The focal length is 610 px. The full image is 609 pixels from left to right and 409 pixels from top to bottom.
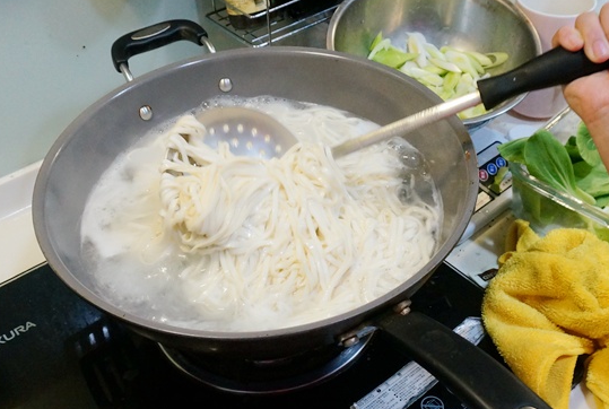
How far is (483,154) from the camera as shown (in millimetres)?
1055

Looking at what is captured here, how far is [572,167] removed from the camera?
92cm

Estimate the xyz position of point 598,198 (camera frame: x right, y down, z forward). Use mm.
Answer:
(456, -10, 920)

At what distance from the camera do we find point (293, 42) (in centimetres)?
117

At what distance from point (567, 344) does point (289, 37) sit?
731 millimetres

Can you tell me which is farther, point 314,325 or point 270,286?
point 270,286

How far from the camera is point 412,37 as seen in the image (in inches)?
45.4

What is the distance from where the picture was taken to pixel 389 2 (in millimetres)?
1171

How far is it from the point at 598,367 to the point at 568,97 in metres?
0.34

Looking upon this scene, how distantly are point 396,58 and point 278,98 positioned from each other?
0.26 metres

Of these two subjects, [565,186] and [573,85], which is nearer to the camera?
[573,85]

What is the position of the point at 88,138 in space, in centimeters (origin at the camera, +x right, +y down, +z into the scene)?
(-29, -9, 85)

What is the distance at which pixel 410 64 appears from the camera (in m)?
1.11

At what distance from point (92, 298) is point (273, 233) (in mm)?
278

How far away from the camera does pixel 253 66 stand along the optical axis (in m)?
0.95

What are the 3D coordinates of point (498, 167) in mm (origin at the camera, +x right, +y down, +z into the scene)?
(333, -63, 1028)

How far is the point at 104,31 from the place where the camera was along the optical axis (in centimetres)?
107

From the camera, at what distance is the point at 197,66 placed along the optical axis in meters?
0.93

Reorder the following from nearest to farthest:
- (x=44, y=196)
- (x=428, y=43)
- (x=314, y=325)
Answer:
(x=314, y=325)
(x=44, y=196)
(x=428, y=43)

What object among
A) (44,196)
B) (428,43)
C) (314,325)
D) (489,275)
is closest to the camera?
(314,325)

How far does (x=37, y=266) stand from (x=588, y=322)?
2.68ft

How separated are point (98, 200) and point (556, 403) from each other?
25.9 inches

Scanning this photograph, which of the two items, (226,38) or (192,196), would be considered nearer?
(192,196)
